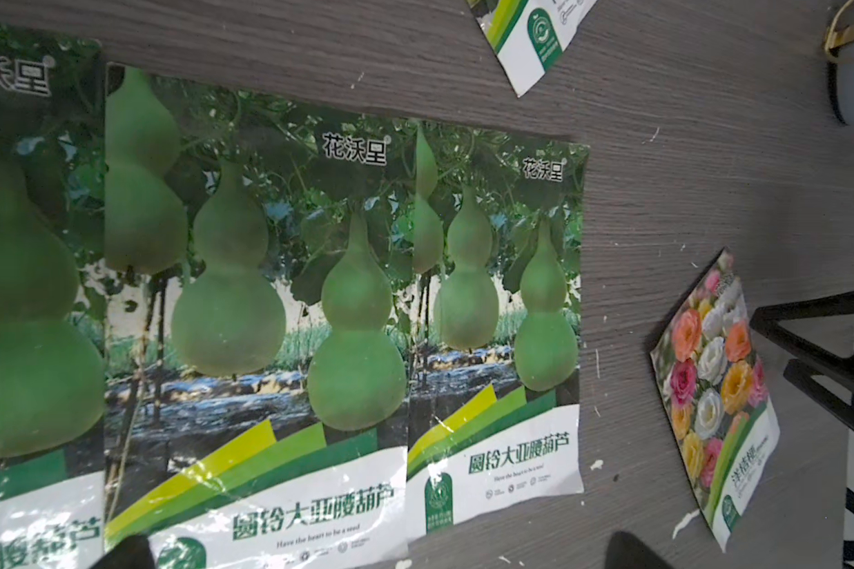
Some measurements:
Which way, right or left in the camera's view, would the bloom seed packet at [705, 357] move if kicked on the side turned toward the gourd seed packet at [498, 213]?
Right.
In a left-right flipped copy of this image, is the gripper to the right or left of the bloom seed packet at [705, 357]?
Right.
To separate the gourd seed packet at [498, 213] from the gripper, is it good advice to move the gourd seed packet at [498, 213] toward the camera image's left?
No.
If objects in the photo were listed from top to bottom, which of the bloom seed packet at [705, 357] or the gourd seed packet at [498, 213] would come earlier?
The gourd seed packet.
